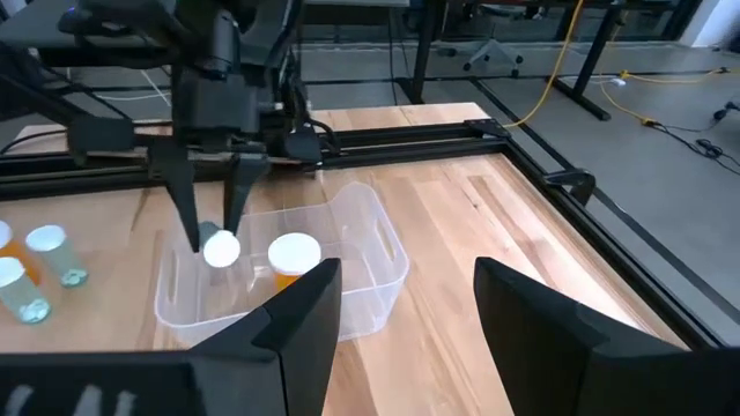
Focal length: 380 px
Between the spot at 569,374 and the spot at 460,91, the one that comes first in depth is the spot at 569,374.
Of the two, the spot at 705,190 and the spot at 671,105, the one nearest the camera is the spot at 705,190.
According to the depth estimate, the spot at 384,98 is 2.7 m from the camera.
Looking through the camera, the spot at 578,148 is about 2.4 m away.
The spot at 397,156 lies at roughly 0.6 m from the camera.
